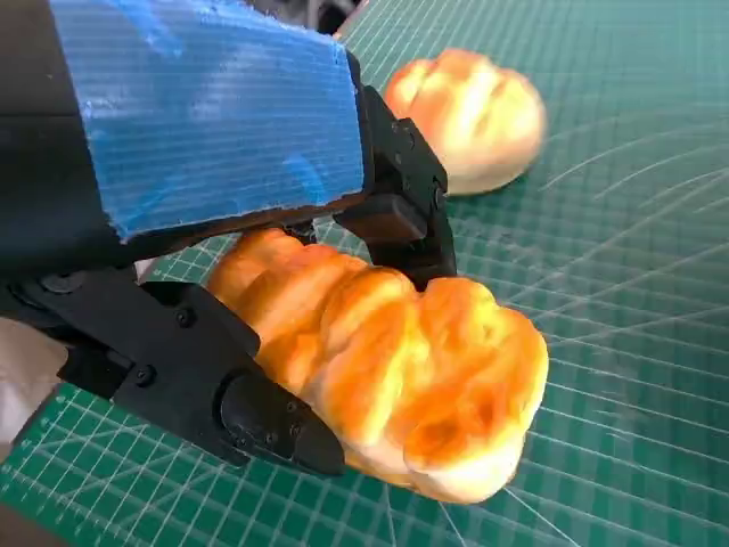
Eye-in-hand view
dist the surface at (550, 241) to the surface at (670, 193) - 6.0 cm
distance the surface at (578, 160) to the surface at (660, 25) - 13.7 cm
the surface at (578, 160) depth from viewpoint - 21.7 cm
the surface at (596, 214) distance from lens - 19.5 cm
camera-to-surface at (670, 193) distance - 19.6 cm
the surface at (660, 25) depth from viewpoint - 27.3 cm
